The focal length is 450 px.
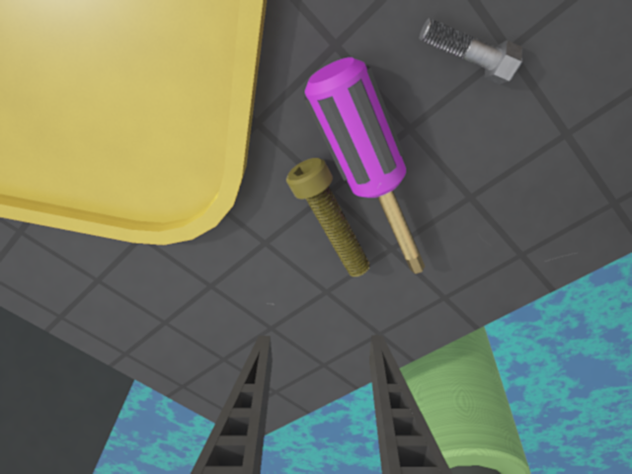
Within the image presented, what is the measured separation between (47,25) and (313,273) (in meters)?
0.16

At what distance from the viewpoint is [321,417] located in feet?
6.42

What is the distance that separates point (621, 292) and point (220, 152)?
1.61 metres

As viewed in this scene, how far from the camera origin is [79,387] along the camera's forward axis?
0.63 m

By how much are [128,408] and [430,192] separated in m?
2.15

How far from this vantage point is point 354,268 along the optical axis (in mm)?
218

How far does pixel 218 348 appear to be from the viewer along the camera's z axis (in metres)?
0.28

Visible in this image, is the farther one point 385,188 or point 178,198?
point 178,198

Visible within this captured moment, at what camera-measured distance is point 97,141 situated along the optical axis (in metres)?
0.20

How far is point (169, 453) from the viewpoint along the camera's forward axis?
2233 mm

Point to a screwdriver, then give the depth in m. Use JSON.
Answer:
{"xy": [362, 140], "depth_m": 0.167}

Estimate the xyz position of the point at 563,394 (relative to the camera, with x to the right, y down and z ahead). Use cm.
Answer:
(97.1, 61.8, 176.1)

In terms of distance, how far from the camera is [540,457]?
2.05 m

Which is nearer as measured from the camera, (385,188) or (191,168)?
(385,188)

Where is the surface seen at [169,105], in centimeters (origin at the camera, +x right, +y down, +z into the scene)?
(-6.1, -5.5, 18.6)

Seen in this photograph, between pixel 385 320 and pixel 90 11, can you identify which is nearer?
pixel 90 11

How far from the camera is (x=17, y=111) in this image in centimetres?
19.2

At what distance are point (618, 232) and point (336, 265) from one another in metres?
0.14

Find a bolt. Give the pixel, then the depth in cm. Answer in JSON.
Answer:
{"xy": [328, 211], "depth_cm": 20.0}
